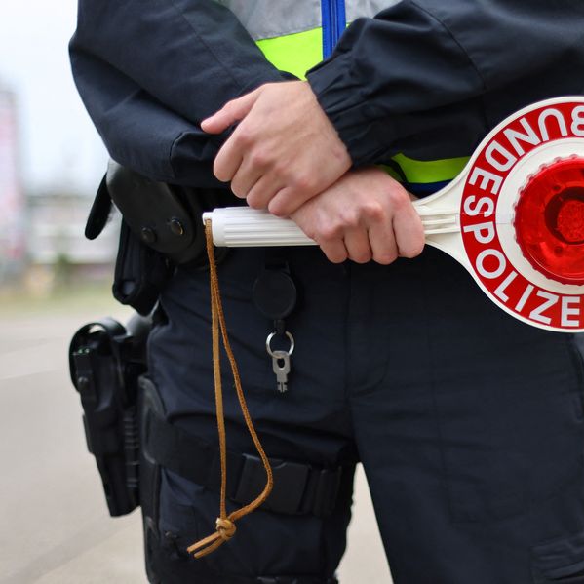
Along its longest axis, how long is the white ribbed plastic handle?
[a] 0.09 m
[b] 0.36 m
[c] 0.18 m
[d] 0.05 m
c

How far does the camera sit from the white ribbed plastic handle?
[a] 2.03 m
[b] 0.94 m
b

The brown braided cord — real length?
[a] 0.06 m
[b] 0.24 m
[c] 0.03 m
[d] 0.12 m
b

